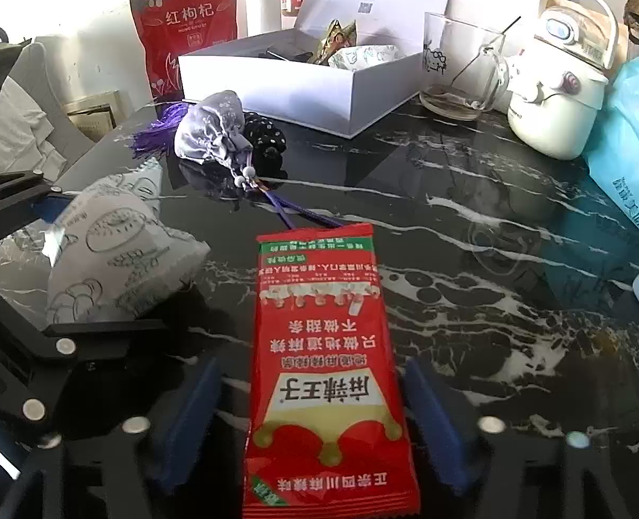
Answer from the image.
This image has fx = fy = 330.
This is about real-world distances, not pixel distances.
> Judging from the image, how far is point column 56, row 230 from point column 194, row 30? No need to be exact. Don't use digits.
Thirty-six centimetres
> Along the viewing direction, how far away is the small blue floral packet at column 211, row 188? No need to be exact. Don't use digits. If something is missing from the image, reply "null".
null
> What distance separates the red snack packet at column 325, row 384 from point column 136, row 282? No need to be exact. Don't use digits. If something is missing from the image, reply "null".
Eight centimetres
